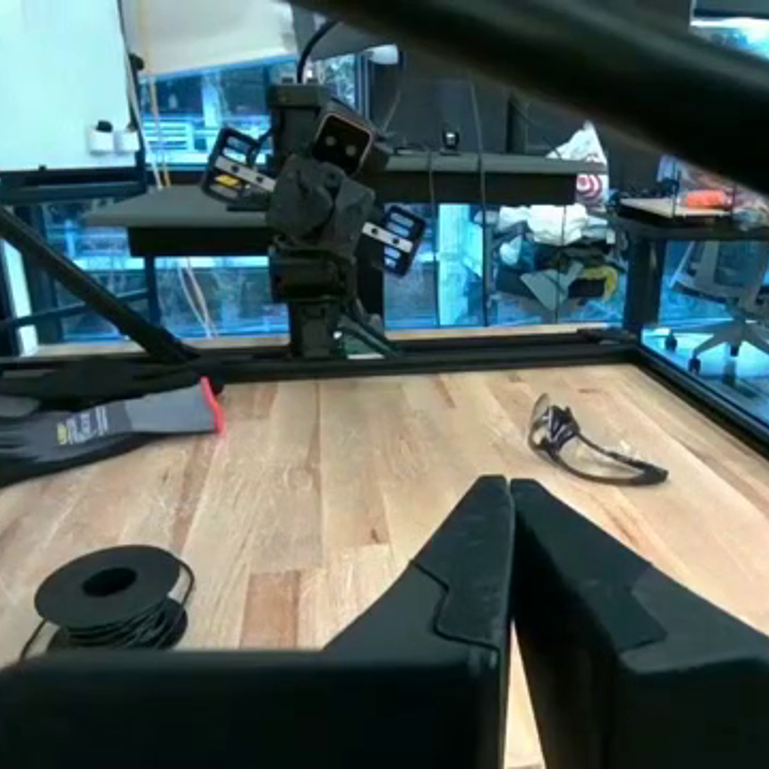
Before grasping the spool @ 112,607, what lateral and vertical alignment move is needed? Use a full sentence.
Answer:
Aligning the claw with the spool @ 112,607 in the gripper frame takes 17.1 cm to the left and 16.0 cm down.
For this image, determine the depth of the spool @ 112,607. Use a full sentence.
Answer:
The spool @ 112,607 sits 32.9 cm from the camera.
